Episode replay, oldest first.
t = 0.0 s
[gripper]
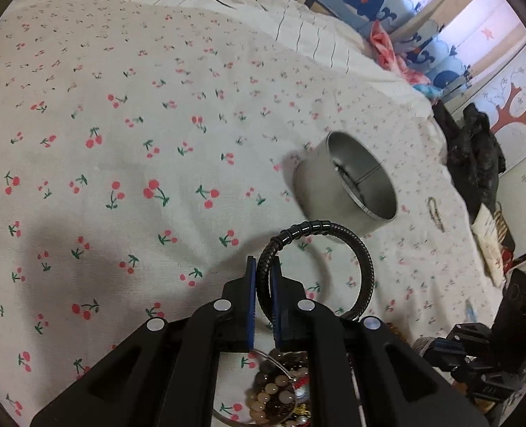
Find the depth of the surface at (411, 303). About 20.0 centimeters.
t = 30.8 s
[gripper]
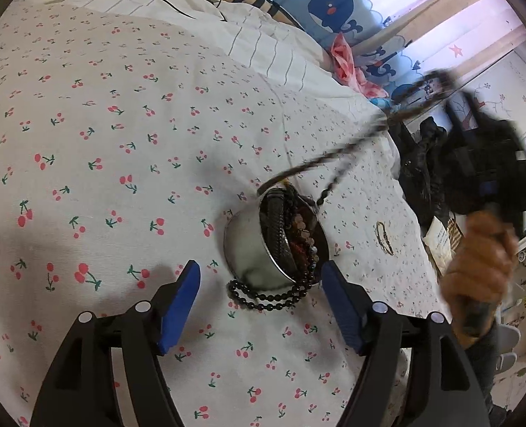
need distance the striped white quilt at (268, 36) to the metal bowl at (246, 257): roughly 55.2 centimeters
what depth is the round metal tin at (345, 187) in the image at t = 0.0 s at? The depth is 14.9 centimeters.
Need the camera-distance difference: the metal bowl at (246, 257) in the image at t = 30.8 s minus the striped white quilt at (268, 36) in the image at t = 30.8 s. Looks like -25.1 centimeters.
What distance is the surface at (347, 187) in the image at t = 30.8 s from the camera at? It's about 39.2 centimeters away.
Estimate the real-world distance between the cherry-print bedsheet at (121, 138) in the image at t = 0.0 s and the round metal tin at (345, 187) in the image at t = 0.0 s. About 16.5 centimeters.
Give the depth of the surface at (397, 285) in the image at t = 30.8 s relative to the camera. About 38.4 centimeters from the camera.
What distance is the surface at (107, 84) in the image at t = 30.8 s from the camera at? Somewhere near 15.0 centimeters.
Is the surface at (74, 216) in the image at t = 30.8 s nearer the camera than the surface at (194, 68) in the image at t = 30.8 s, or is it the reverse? Closer: the surface at (74, 216) in the image at t = 30.8 s
